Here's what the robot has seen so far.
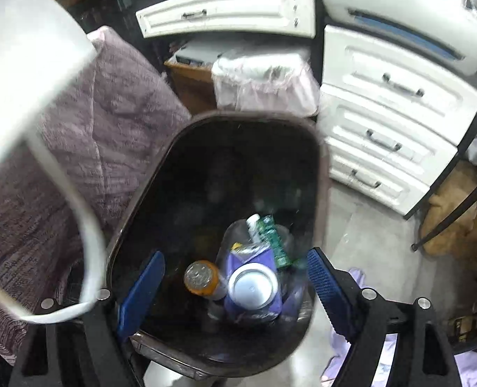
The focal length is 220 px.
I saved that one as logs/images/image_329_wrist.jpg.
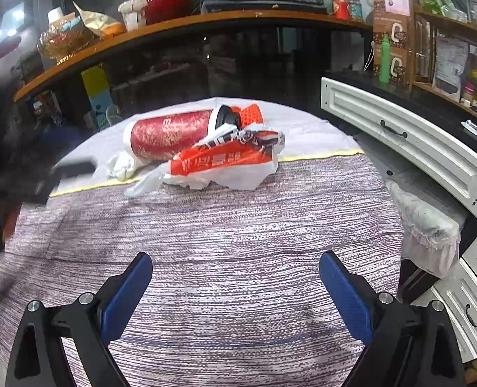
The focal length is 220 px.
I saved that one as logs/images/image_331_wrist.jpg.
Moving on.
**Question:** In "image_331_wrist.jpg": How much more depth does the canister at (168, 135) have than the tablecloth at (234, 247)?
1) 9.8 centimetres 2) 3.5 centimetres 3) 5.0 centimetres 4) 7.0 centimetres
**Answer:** 4)

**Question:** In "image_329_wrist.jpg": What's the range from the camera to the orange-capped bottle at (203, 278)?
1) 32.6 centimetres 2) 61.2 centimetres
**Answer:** 1)

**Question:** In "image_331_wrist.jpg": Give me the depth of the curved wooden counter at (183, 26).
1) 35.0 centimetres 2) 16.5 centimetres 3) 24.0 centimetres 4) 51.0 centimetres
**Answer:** 4)

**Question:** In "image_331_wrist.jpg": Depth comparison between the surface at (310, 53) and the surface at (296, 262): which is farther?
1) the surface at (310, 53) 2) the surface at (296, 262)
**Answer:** 1)

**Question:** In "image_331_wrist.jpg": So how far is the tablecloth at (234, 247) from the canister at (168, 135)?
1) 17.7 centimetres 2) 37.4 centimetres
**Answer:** 1)

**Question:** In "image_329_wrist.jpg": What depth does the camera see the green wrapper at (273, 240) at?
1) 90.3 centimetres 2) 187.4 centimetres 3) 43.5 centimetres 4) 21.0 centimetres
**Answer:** 3)

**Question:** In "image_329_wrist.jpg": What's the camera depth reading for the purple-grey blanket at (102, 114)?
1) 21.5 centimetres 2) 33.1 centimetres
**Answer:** 1)

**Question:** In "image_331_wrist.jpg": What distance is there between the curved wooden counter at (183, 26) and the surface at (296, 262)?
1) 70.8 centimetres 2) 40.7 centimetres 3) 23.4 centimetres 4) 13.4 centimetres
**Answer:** 1)

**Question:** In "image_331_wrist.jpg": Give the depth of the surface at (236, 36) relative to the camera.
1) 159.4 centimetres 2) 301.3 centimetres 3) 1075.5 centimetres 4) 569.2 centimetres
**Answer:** 1)

